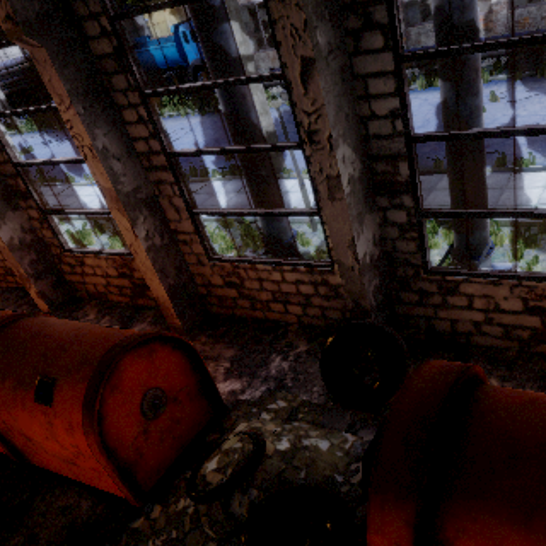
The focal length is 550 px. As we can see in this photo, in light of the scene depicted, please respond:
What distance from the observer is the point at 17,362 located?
8.39 meters

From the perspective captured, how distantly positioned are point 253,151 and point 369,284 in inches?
110

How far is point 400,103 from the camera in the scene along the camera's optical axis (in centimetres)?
745

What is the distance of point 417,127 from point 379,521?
18210 mm

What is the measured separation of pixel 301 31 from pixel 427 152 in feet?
40.4

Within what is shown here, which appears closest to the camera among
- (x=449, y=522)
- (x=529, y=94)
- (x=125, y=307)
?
(x=449, y=522)

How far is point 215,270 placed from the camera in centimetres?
1126

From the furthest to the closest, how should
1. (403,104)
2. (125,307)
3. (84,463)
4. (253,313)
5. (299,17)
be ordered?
(125,307)
(253,313)
(84,463)
(403,104)
(299,17)

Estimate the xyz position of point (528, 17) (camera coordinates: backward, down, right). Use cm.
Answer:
(-2342, -1009, 1045)

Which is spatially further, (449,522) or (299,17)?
(299,17)

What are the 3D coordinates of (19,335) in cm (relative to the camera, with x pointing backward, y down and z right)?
(-887, 104, -384)

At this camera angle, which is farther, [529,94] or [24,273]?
[529,94]

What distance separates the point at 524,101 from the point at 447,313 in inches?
564

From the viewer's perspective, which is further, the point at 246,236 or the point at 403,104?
the point at 246,236

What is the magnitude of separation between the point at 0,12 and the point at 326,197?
5.32 metres

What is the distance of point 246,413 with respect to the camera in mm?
9004

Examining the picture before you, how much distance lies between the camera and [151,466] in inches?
315

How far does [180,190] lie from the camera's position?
10611 mm

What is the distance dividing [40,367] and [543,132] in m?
7.33

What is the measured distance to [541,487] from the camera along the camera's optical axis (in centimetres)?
400

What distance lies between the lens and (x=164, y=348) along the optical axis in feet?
26.9

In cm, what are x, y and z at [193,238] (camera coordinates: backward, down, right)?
(-1109, -57, -147)

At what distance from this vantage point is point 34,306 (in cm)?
1485
